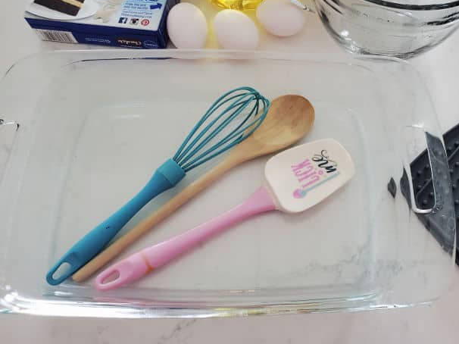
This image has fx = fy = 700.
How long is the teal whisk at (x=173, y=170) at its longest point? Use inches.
I'd say 10.1 in.
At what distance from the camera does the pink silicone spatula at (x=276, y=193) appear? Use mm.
Depth: 599 mm.
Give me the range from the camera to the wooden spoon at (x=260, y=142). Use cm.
63.0 cm, roughly.
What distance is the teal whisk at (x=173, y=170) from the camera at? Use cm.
About 59.8 cm from the camera.
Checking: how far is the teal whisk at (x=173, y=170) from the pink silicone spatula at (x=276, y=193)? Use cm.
Close to 9.1 cm.
